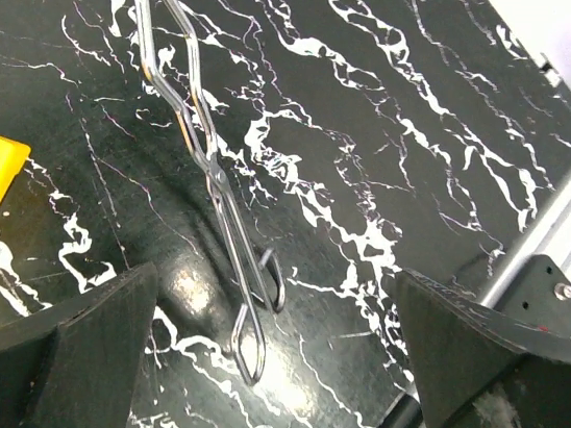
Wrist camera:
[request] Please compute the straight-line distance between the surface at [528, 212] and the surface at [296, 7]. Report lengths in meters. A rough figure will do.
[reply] 0.26 m
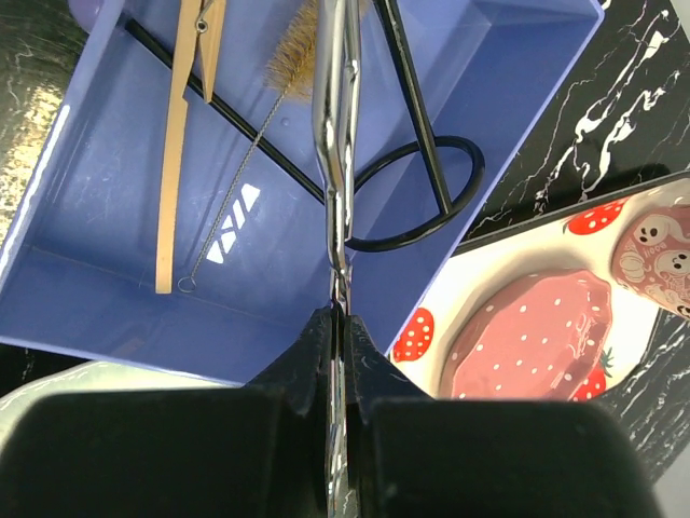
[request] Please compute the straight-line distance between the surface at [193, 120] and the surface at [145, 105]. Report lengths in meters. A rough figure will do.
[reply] 0.02 m
